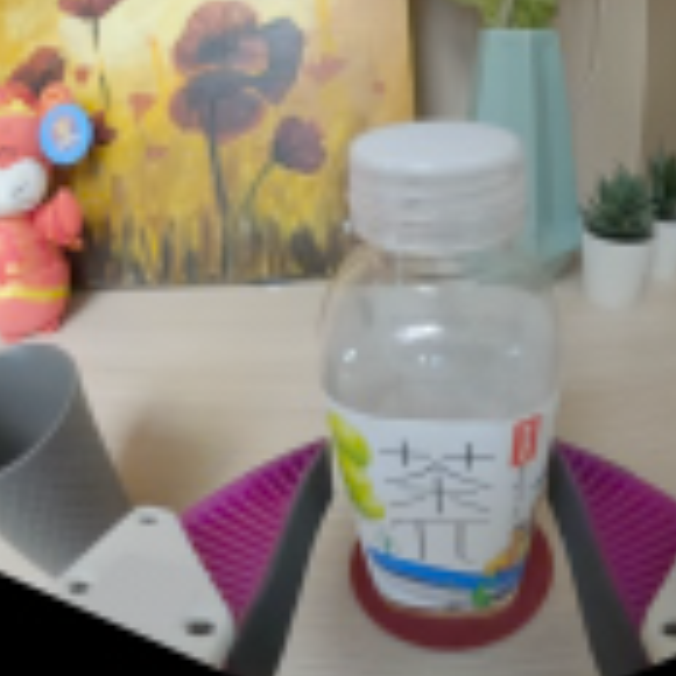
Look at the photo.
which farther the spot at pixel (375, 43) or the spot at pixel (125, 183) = spot at pixel (125, 183)
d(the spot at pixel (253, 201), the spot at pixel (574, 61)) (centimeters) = 33.3
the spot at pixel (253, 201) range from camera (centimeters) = 41.2
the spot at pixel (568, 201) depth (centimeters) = 33.7
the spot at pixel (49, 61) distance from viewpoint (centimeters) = 38.8
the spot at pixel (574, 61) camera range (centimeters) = 40.0
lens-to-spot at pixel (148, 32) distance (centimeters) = 36.7
